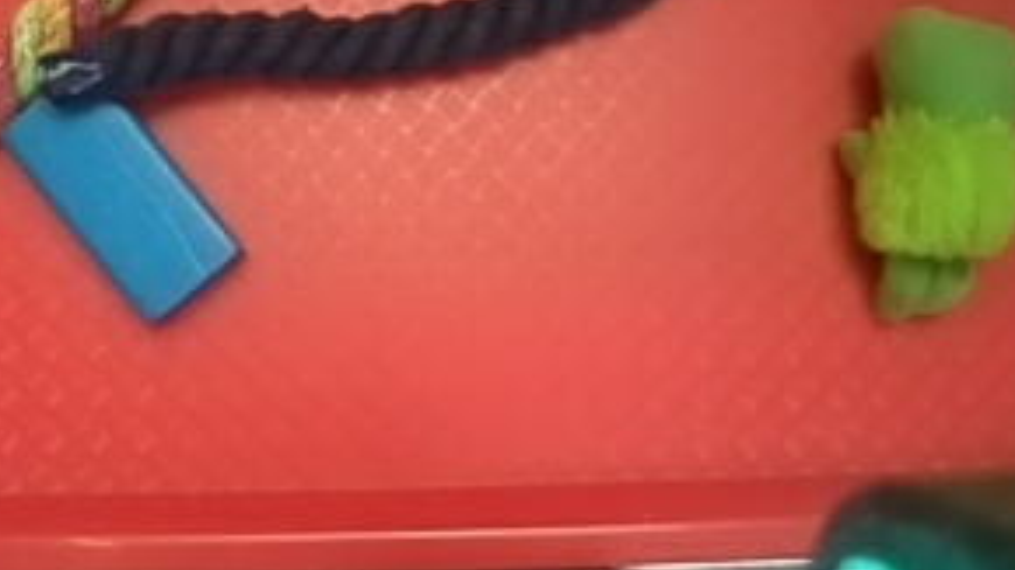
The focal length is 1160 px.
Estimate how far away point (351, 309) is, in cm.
28.0
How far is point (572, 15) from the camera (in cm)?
27.7
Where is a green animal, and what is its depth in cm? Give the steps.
Pixel: (943, 162)
Endpoints: (938, 12), (938, 312)
Apparent size = 312 - 12 = 300 px
Real size ~ 7.0 cm
Depth = focal length * real size / apparent size = 1160 * 7.0 / 300 = 27.1 cm
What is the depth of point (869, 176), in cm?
26.8
